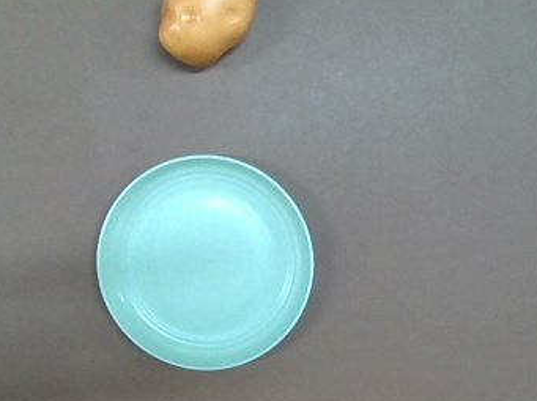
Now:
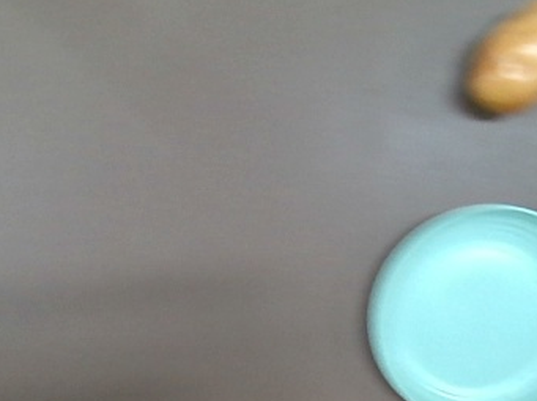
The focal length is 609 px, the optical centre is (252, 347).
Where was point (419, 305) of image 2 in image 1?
[146, 257]
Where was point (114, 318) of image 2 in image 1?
out of view
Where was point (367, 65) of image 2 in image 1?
[66, 20]
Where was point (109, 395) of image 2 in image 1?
out of view
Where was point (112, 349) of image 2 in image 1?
out of view
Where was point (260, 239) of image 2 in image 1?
out of view
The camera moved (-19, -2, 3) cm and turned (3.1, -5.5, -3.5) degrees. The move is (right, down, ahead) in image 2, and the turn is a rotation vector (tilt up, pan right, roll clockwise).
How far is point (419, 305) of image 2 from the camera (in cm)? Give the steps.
In image 1: (146, 257)
Lens distortion: small
With the camera's turn undone = (146, 257) rotated by (-3.1, 5.5, 3.5) degrees = (210, 287)
Parallax in x = 210 − 419 = -209 px
Pixels from centre = 210 − 252 = -42 px
Depth = (focal length × move right − pixels from centre × move ahead) ÷ parallax = (609 × (-19) − (-42) × 3) ÷ (-209) = (-11571 − (-126)) ÷ (-209) = -11445 ÷ (-209) = 54.8 cm
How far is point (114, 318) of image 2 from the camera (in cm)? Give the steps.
In image 1: out of view, so can't triangulate
Estimated depth ≈ 58.4 cm
